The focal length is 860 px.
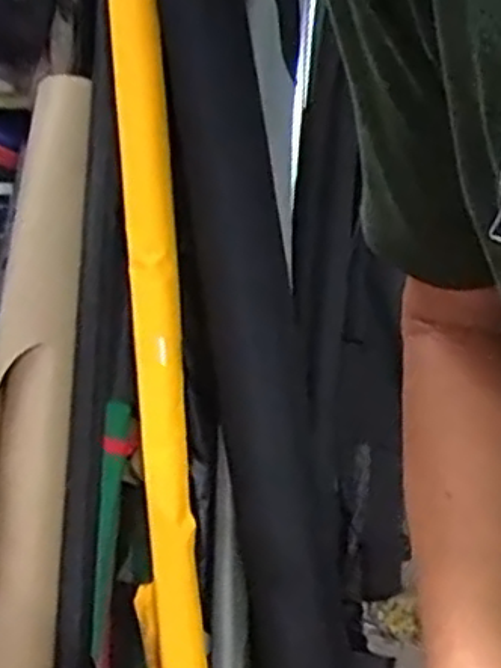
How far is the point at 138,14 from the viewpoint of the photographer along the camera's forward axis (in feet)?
5.74

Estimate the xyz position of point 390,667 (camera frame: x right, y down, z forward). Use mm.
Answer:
(289, 692, 1738)

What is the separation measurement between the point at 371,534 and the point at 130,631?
573mm

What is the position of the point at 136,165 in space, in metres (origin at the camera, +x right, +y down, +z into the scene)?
(-0.217, -0.320, 1.679)

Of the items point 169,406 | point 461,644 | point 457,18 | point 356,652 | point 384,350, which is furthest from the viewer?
point 384,350

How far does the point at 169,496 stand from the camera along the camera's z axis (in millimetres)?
1553

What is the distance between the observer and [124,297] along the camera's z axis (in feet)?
5.58

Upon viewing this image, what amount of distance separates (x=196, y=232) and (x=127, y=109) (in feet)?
0.88

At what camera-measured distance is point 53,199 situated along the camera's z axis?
65.61 inches

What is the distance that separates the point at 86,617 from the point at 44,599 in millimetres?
90

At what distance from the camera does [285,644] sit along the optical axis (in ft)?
5.62

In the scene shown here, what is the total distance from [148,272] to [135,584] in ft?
1.99

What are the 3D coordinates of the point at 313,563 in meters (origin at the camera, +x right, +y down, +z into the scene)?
(0.131, 0.482, 1.778)

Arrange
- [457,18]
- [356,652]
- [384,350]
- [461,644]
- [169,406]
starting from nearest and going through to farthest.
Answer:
[457,18] < [461,644] < [169,406] < [356,652] < [384,350]

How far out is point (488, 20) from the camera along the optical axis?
8.93 inches

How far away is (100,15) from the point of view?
178.0cm

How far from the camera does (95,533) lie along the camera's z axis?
1.64 m

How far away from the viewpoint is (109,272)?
5.524 ft

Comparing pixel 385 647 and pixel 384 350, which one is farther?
pixel 384 350

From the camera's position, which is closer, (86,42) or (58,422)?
(58,422)

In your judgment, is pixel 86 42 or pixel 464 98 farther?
pixel 86 42

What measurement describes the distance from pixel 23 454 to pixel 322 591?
2.237 feet

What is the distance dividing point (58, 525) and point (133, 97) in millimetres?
832
